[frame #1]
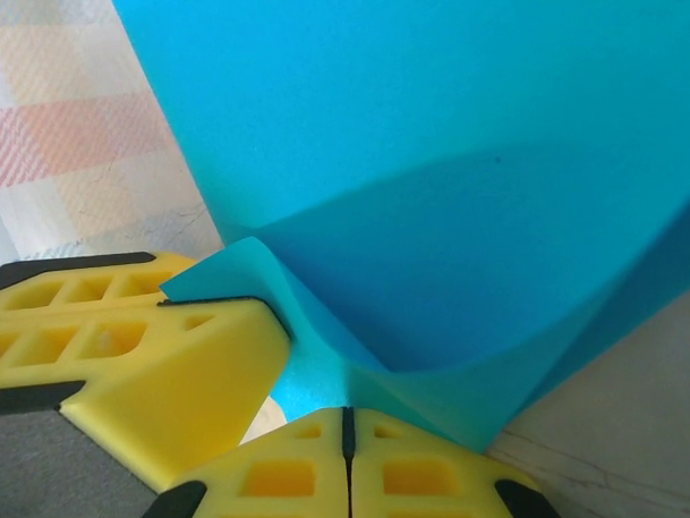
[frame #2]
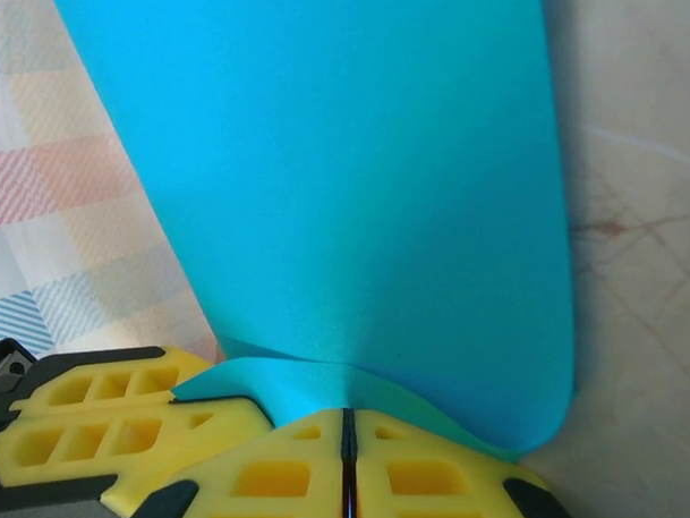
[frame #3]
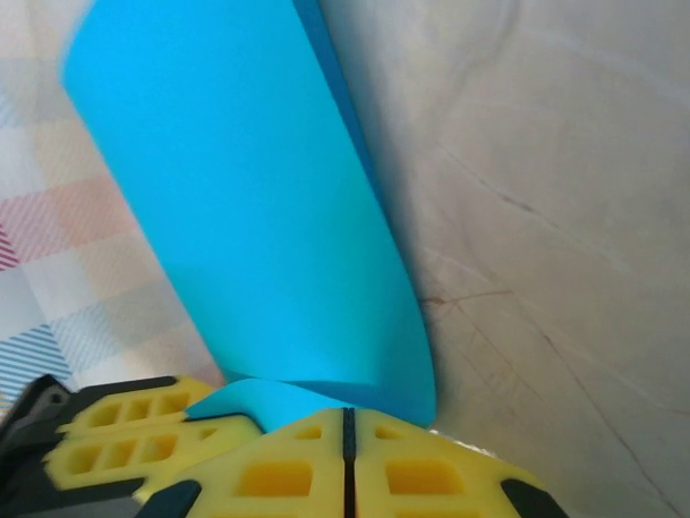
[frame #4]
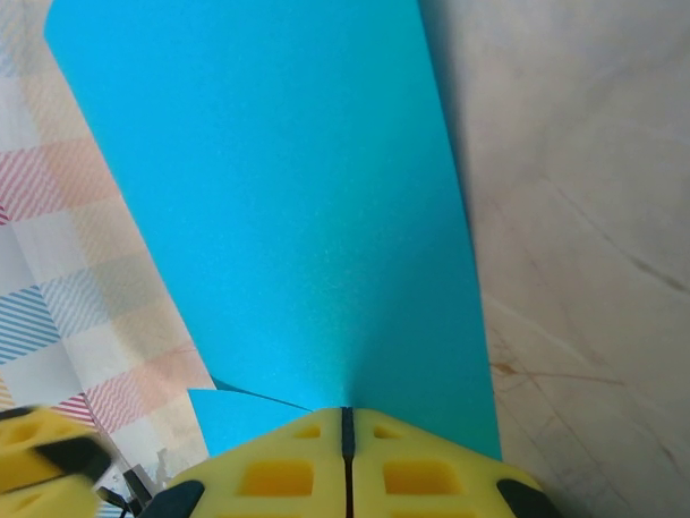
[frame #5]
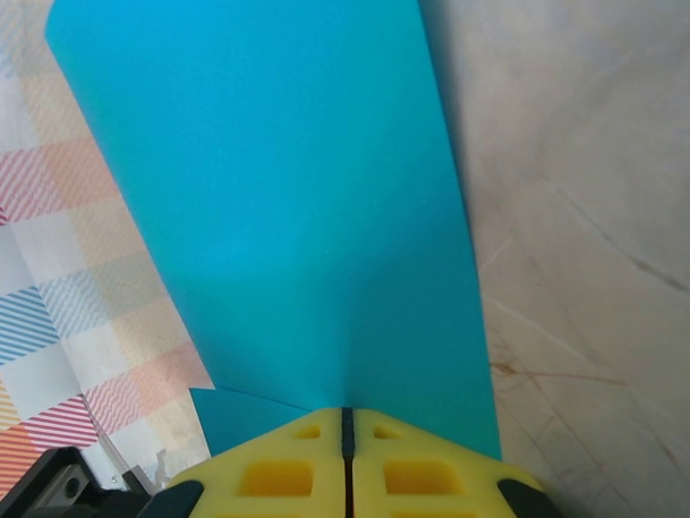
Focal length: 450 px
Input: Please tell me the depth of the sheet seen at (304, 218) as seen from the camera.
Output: 3.1 inches.
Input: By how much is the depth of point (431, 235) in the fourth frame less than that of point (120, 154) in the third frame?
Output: 3.0 inches.
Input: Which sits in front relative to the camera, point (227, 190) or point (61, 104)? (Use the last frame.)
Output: Point (227, 190).
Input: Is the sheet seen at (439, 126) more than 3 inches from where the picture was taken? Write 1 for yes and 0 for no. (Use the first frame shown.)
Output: 0
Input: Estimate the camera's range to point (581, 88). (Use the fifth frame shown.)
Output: 1.7 inches.
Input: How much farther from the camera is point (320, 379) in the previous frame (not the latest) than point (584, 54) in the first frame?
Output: 2.3 inches.
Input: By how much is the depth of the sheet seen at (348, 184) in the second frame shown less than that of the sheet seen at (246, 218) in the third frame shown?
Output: 1.4 inches.
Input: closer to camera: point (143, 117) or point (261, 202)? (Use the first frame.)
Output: Point (261, 202).
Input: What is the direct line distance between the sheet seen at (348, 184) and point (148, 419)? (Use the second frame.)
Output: 3.3 inches.
